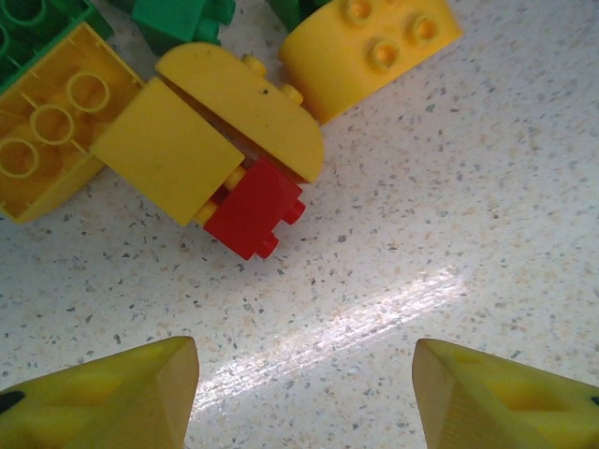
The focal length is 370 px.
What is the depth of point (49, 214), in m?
0.142
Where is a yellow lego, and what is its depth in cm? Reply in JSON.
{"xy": [354, 46], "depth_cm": 11.7}
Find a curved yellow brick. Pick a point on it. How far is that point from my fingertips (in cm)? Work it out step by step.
Where the fingertips would meet: at (304, 357), depth ≈ 9.3 cm
Curved yellow brick: at (217, 84), depth ≈ 11.8 cm
Ahead = object depth − fingertip depth = 11.8 − 9.3 = 2.5 cm
Right of the fingertips ≈ -2.8 cm
Down from the fingertips ≈ -8.0 cm
Straight-line distance = √(ahead² + right² + down²) = √(2.5² + (-2.8)² + (-8.0)²) = 8.8 cm
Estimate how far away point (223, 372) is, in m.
0.160
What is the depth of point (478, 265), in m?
0.175
